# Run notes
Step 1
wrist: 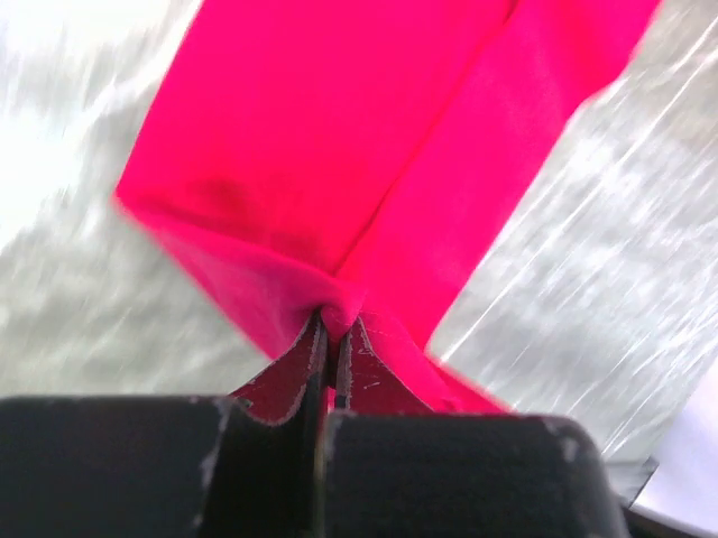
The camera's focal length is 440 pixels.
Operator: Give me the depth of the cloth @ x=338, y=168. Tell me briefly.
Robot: I'd estimate 0.246 meters.
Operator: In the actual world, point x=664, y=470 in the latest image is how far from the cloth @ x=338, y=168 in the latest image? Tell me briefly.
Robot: My estimate is 0.722 meters.
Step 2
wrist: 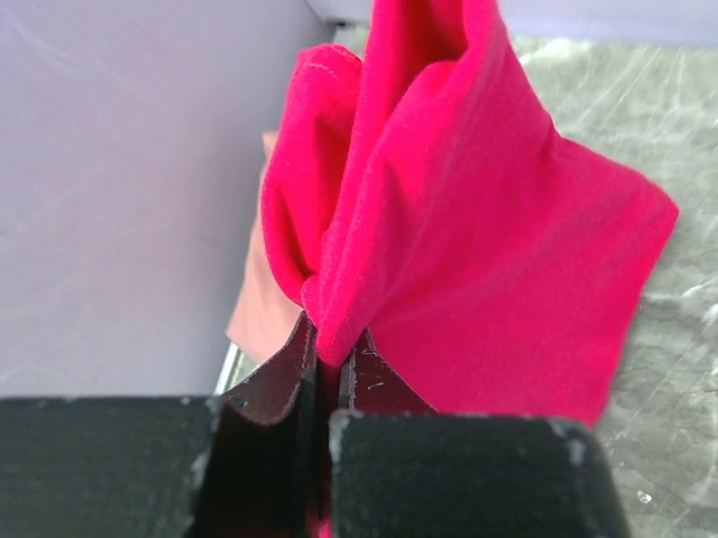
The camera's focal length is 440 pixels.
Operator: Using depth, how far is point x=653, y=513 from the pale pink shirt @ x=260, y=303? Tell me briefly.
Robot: ~0.314 meters
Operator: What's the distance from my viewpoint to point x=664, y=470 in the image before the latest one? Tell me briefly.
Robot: Around 0.656 meters.
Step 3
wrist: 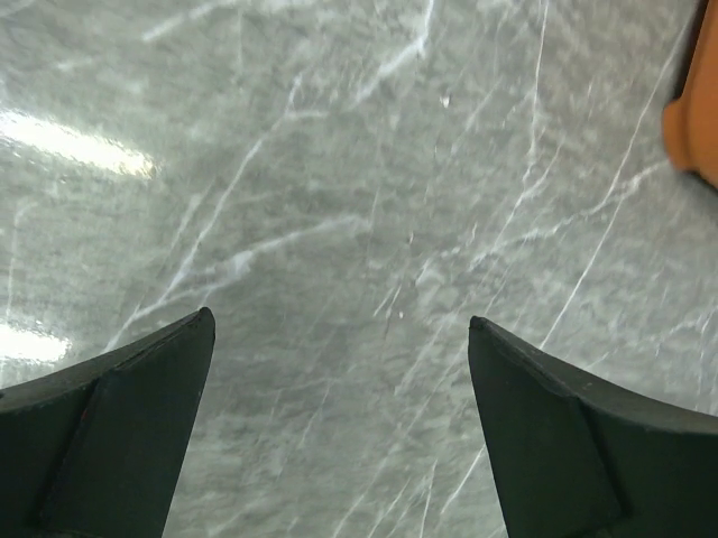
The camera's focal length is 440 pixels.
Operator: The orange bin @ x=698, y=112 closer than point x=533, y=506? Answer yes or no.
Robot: No
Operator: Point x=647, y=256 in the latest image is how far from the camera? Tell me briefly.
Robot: Approximately 0.441 meters.
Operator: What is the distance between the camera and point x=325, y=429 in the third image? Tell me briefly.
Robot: It's 0.302 meters away.
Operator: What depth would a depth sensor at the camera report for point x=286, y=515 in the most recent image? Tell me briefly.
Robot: Depth: 0.296 meters.
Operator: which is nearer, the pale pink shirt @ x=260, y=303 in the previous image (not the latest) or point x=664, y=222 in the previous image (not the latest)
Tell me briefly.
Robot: point x=664, y=222 in the previous image (not the latest)
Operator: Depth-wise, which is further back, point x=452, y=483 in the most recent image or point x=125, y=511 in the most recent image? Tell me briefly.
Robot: Point x=452, y=483 in the most recent image is the more distant one.
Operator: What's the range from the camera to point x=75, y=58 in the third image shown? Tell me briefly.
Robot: Roughly 0.219 meters.
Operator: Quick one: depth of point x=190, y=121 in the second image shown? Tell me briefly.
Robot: It's roughly 0.356 meters from the lens.
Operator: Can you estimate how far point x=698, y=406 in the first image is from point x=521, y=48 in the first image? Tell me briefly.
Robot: Close to 0.633 meters.
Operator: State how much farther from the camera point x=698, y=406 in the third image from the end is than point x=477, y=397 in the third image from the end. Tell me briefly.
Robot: Point x=698, y=406 in the third image from the end is farther by 0.237 meters.
